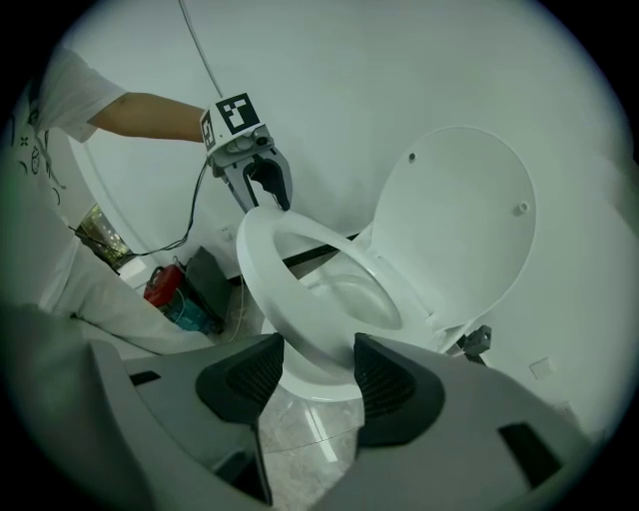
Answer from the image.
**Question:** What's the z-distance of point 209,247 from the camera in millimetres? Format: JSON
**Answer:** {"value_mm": 757}

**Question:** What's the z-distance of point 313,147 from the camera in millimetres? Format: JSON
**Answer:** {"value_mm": 655}

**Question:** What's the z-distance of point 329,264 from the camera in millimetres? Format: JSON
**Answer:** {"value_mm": 486}

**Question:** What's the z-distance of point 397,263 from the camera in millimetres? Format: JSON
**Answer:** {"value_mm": 402}

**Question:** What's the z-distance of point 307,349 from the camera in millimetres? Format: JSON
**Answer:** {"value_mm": 96}

